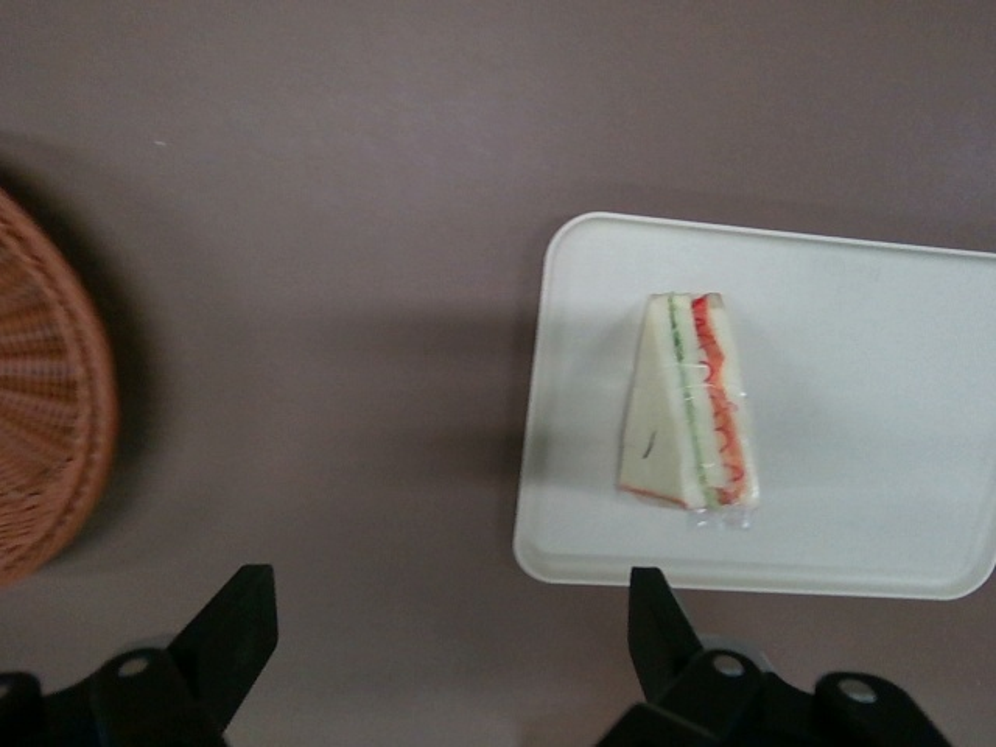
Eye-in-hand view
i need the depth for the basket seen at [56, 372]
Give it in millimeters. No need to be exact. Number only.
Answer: 380
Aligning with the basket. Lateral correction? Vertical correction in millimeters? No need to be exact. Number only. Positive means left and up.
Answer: +269, +22
